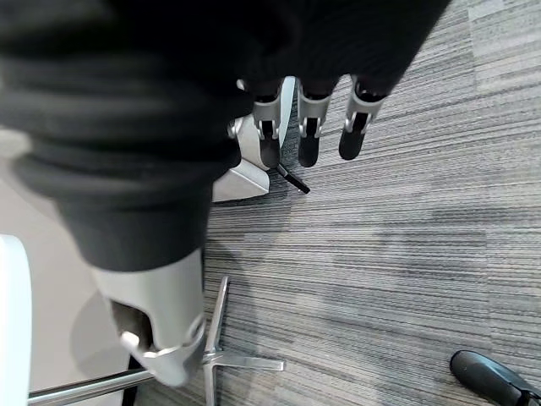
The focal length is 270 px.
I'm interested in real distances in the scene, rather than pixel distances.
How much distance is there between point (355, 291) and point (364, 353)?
5.30 inches

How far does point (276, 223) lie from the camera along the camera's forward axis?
0.800m

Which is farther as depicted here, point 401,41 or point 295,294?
point 295,294

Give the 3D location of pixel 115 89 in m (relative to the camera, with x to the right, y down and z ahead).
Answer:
(-0.022, -0.019, 0.042)

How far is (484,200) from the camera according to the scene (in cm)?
52.9

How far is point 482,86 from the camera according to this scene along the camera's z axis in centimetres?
56.9

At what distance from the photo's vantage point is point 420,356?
0.537 metres

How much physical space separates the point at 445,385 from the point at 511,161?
0.449 meters

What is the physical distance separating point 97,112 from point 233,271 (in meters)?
0.846

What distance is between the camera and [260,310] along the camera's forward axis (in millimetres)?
774

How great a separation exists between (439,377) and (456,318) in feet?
0.390

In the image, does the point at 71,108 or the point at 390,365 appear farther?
the point at 390,365

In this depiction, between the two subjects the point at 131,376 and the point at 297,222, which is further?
the point at 297,222

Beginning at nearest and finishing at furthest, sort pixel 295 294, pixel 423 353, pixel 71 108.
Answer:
pixel 71 108, pixel 423 353, pixel 295 294

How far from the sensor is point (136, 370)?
0.626m

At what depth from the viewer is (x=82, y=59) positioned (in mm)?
38

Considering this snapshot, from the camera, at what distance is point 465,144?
56.7 centimetres

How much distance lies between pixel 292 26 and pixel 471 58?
2.556 ft

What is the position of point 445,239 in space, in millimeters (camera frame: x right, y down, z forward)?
(390, 54, 553)

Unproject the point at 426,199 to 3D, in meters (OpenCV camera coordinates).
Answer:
(0.371, -0.033, 0.588)

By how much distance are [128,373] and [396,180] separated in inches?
29.90

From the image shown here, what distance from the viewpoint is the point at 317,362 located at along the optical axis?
2.131 feet

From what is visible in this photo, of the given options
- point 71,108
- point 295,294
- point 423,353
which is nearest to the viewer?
point 71,108
